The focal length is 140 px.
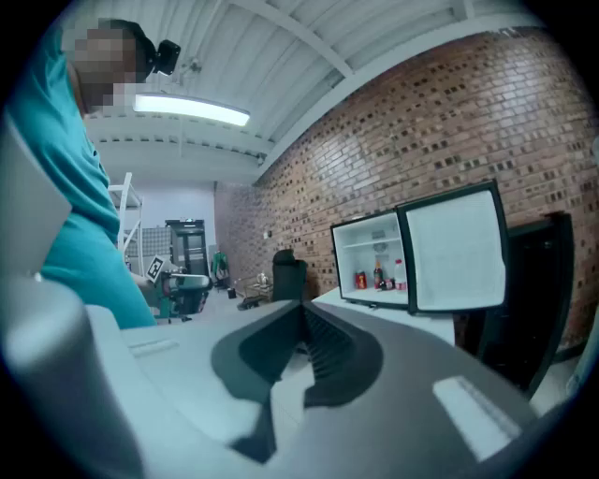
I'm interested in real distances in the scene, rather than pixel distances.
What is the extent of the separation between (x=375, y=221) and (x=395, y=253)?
248 mm

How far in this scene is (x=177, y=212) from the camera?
4.85 metres

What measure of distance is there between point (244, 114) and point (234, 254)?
11.316ft

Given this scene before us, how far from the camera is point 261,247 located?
7.594 feet

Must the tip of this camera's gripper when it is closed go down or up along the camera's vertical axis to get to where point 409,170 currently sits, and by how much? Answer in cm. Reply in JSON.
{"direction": "up", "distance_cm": 45.6}

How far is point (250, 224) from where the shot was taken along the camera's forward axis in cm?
266.0

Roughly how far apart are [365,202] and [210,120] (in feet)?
7.05

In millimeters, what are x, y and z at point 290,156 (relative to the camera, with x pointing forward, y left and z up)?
(1634, 147, 973)

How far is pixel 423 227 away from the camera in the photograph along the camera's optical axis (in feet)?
1.39

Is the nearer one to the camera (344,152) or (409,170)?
(409,170)

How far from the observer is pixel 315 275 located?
55.33 inches

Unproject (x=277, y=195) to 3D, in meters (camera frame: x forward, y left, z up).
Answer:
(1.884, 0.341, 0.527)

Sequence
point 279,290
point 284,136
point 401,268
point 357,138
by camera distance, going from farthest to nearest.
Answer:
point 284,136 → point 279,290 → point 357,138 → point 401,268

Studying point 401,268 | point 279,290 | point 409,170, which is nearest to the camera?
point 401,268

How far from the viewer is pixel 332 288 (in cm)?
125.0

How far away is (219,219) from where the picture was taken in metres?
5.44

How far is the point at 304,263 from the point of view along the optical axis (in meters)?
1.34

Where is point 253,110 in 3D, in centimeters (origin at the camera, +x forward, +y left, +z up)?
(140.8, 63.0, 158.3)

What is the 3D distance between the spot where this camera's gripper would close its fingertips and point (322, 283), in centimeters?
132.9

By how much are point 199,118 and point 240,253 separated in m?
2.84

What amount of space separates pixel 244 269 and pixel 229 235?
158.7 centimetres

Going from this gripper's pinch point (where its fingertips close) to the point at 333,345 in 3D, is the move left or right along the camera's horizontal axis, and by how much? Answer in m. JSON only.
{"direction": "right", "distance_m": 0.025}

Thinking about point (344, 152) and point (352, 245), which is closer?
point (352, 245)

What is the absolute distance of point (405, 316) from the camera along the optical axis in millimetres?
479

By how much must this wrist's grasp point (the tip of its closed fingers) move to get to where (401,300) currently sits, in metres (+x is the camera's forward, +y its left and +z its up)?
(0.435, -0.466, -0.258)

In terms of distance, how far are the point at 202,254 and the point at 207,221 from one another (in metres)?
1.51

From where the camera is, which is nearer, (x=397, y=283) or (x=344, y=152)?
(x=397, y=283)
